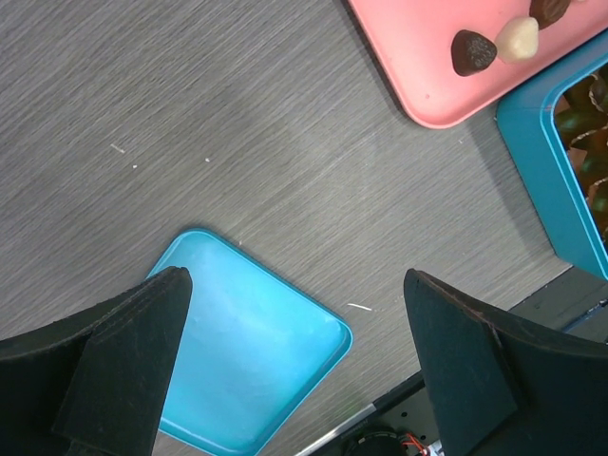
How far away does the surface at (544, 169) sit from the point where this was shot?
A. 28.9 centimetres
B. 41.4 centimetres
A
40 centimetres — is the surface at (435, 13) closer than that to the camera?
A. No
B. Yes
B
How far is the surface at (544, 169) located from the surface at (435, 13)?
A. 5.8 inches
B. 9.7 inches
A
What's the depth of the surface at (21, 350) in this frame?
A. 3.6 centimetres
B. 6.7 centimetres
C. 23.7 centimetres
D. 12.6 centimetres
B
